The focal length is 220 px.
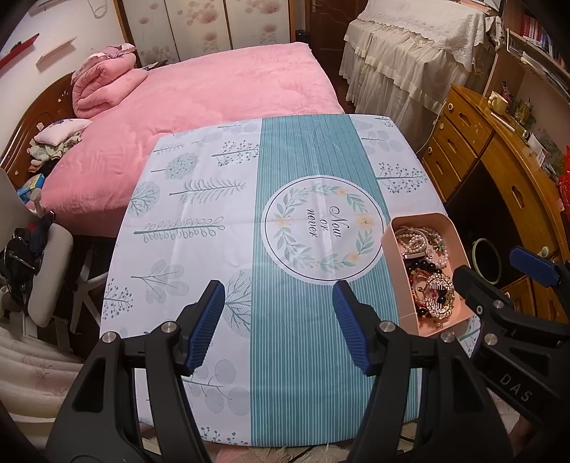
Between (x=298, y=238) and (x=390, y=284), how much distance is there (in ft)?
0.530

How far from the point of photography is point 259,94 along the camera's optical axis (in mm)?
870

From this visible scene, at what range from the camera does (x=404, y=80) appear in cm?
88.5

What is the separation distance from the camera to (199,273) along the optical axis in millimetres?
317

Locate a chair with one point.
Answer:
[46, 267]

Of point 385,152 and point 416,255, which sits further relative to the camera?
point 385,152

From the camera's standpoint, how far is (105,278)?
95.8 cm

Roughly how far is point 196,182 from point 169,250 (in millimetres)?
153

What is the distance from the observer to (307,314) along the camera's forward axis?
0.909ft

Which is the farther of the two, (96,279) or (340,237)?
(96,279)

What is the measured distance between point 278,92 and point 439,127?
847mm

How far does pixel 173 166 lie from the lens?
0.455 meters

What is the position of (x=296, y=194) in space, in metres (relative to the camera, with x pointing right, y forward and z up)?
(0.031, 0.385, 0.054)

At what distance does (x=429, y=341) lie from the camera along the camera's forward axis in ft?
0.203

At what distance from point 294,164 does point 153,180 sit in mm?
318

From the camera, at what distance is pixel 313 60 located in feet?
3.758

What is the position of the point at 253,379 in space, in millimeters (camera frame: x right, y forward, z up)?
(-34, 232, -203)

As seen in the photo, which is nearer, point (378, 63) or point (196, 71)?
point (378, 63)
